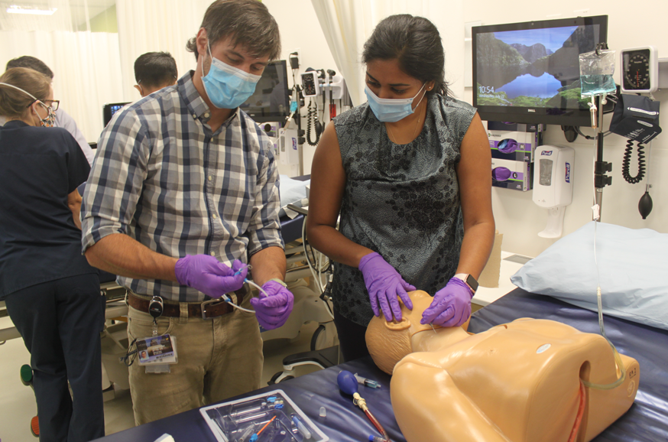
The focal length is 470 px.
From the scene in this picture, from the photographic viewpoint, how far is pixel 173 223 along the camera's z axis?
1.16 m

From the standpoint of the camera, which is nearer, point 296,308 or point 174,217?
point 174,217

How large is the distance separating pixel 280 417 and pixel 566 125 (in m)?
1.93

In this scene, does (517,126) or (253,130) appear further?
(517,126)

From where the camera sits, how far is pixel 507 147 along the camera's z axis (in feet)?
8.30

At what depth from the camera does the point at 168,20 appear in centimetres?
429

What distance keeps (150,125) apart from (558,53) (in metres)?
1.84

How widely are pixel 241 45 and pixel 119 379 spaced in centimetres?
195

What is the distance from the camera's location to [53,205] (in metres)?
1.85

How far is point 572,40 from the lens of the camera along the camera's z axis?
6.78 feet

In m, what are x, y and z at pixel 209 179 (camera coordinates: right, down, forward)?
(-0.32, -0.11, 1.20)

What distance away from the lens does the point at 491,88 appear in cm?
243

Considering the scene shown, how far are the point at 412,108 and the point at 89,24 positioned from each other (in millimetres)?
3906

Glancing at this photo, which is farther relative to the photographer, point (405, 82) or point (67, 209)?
point (67, 209)

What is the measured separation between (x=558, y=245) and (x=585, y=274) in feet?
0.73

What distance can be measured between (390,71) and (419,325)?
0.65 m

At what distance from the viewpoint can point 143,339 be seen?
1.19 metres

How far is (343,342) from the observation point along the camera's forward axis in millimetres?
1438

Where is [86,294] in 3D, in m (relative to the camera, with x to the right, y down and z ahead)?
(-1.01, 0.30, 1.92)

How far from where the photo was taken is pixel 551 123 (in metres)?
2.21

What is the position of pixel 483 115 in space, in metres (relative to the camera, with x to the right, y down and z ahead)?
(0.79, -0.55, 2.49)

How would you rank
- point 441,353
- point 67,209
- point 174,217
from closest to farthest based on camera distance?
point 441,353 < point 174,217 < point 67,209

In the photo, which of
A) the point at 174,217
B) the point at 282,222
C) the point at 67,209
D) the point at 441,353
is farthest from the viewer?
the point at 282,222
